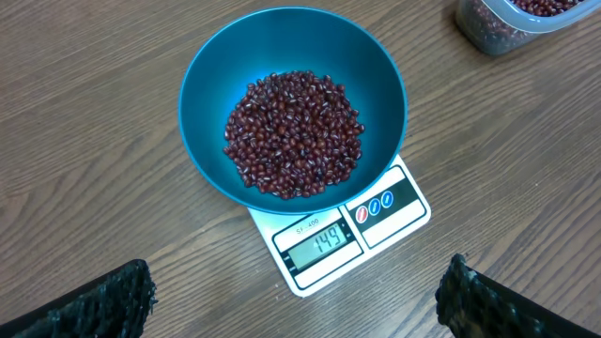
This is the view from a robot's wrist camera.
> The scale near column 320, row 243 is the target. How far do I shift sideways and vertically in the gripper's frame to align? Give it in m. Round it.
0.02 metres right / 0.11 metres down
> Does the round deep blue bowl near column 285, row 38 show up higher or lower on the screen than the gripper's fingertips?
higher
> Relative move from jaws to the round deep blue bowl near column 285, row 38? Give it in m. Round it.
0.01 metres left / 0.06 metres up / 0.22 metres forward
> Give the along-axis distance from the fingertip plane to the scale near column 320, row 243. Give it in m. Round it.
0.15 metres
